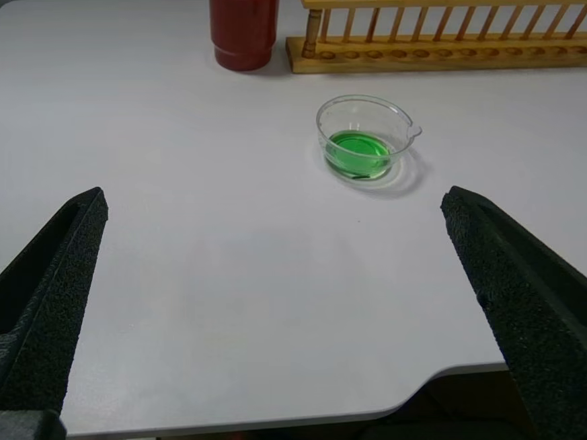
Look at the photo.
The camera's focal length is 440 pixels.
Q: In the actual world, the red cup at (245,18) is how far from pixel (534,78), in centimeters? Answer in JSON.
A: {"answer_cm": 34.5}
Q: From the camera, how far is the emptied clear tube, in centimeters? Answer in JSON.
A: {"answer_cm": null}
